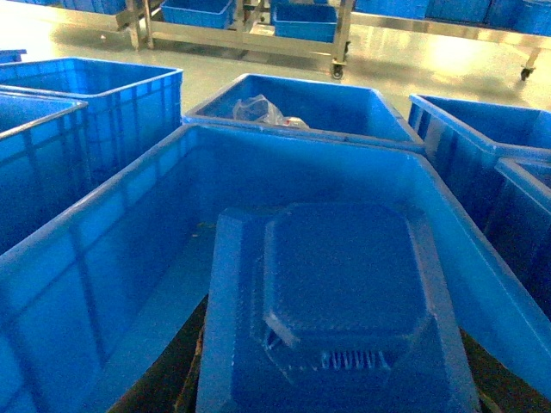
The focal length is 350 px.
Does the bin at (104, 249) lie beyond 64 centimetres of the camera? no
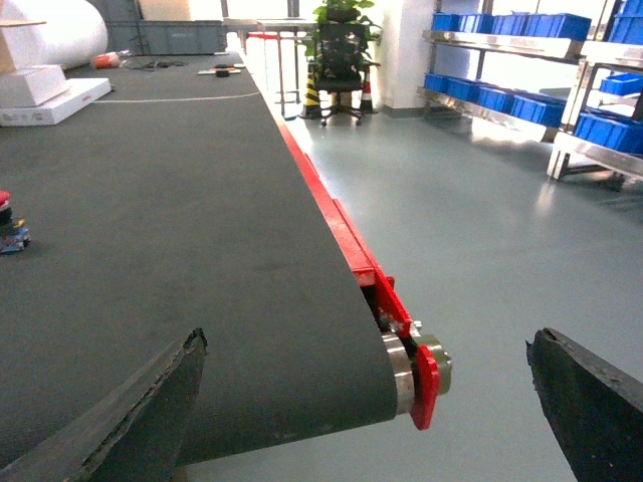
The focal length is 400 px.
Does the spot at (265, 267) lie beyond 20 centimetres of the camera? yes
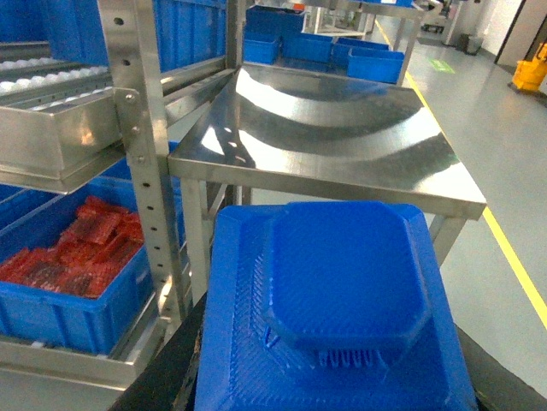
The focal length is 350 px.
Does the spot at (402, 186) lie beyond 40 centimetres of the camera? yes
